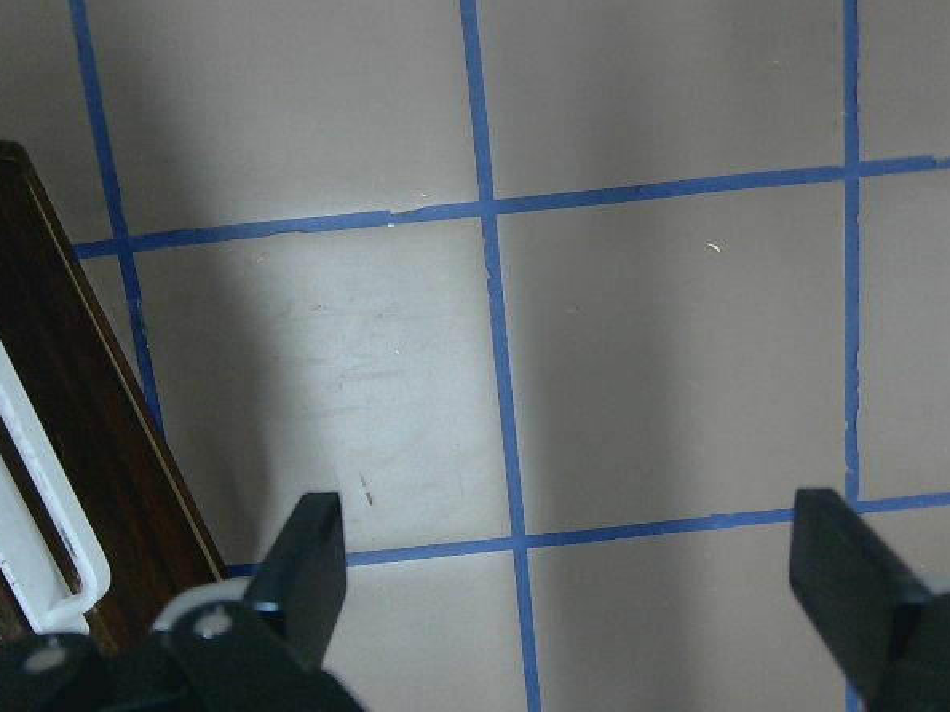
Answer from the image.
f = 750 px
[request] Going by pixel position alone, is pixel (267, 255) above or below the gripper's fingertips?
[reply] Above
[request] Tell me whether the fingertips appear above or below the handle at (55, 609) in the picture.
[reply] Above
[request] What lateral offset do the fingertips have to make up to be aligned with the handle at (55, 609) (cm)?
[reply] Left by 22.7 cm
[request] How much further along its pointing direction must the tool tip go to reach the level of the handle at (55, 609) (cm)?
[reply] Approximately 15.8 cm
